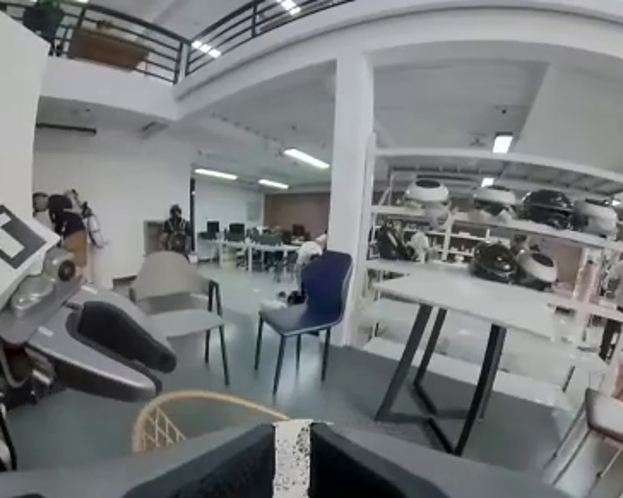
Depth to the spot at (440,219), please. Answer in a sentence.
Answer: The distance between the lens and the spot at (440,219) is 1.63 m.
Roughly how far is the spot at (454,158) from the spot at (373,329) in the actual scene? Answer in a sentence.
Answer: distance from the spot at (454,158) to the spot at (373,329) is roughly 1.77 m
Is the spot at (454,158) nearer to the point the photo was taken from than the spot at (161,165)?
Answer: Yes
